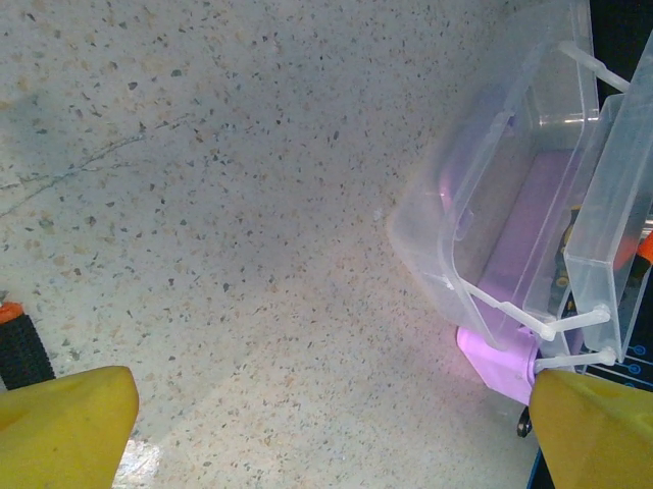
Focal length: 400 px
Compare the point at [48, 473] with the point at [359, 52]: which one is closer to the camera?
Answer: The point at [48, 473].
is the camera less than 10 cm away from the point at [203, 193]
Answer: No.
What's the depth of the point at [15, 223] in this frame?
Answer: Around 13.1 cm.
